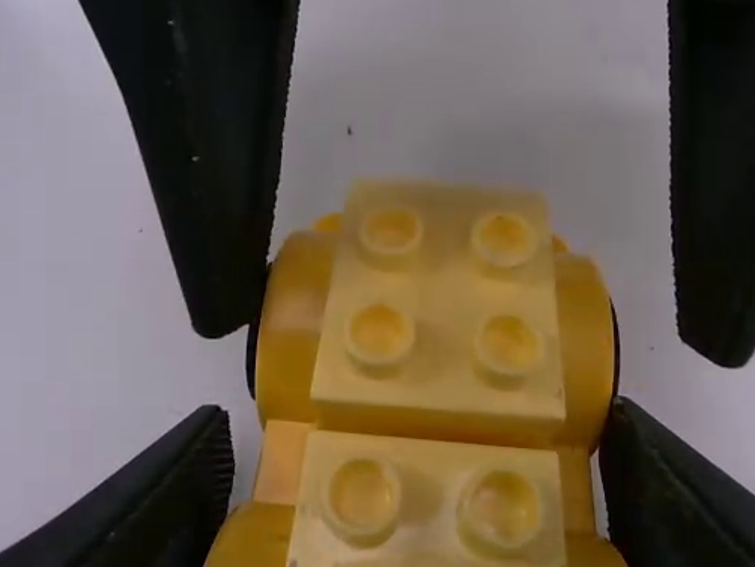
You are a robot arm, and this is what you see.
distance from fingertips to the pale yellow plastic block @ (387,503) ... 2.8 cm.
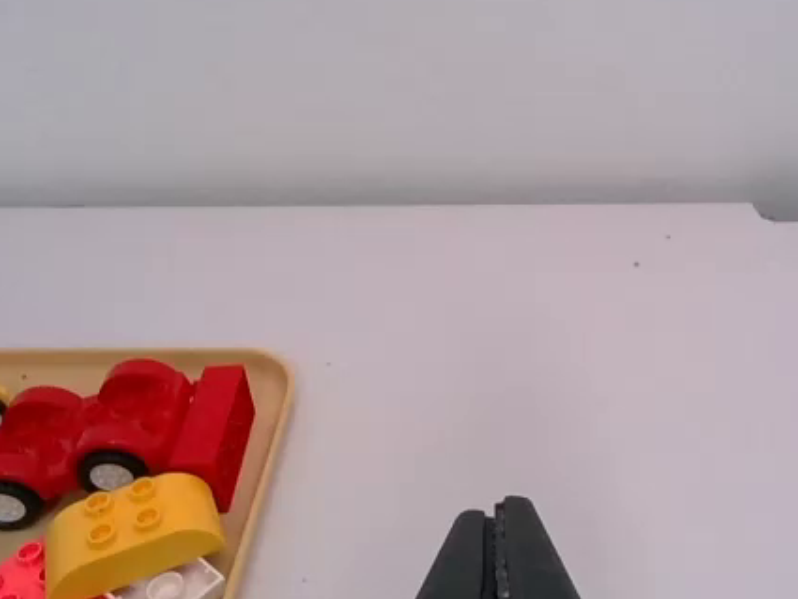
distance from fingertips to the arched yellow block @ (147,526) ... 22.4 cm.
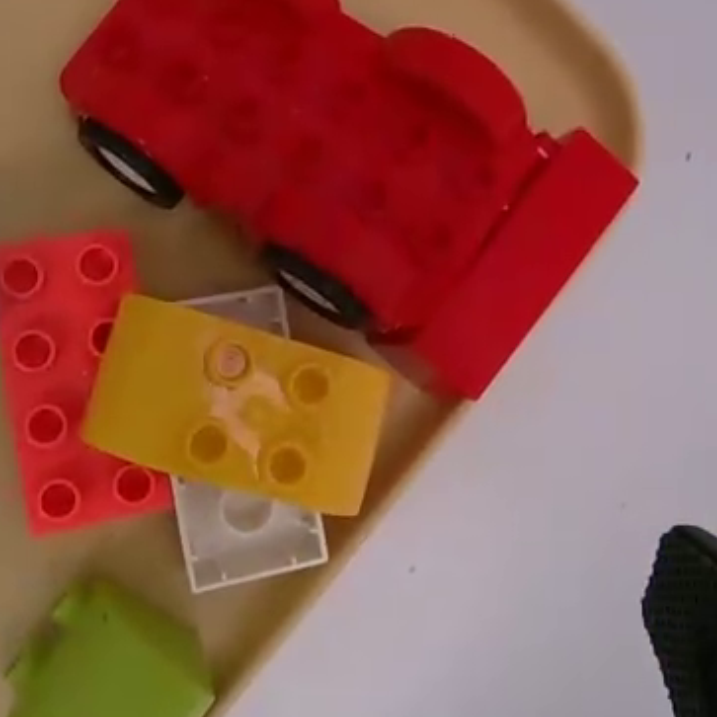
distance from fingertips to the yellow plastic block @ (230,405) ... 5.8 cm.
